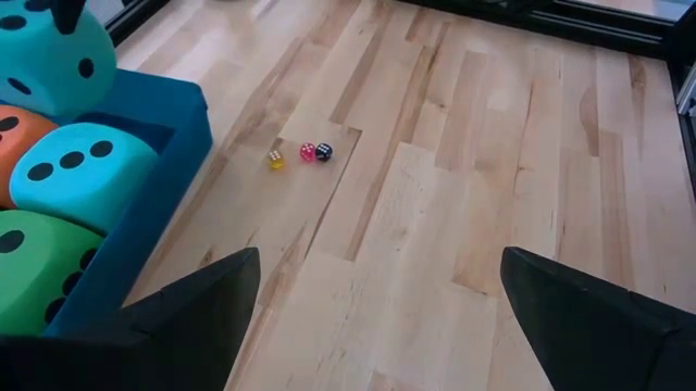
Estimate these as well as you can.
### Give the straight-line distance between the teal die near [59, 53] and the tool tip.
324 mm

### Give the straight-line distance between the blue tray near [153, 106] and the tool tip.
364 mm

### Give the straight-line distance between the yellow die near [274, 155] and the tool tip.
290 mm

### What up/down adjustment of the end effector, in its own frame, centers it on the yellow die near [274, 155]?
down by 30 mm

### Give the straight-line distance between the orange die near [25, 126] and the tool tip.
342 mm

